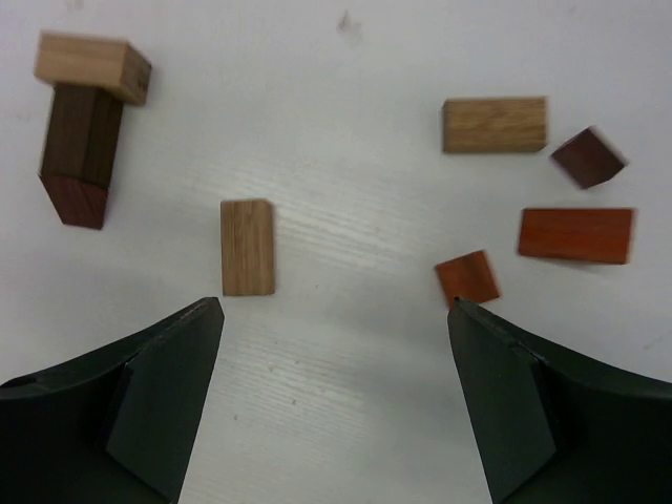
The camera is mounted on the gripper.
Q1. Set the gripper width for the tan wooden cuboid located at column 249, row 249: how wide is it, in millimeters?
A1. About 32 millimeters.

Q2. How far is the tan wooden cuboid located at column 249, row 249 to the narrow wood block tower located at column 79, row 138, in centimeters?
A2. About 12.6 centimeters.

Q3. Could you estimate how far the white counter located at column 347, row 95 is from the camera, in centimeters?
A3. About 26.8 centimeters.

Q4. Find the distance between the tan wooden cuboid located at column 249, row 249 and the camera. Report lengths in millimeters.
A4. About 253 millimeters.

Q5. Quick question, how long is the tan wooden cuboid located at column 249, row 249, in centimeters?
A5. About 5.9 centimeters.

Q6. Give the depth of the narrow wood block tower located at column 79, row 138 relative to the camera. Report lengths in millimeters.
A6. About 253 millimeters.

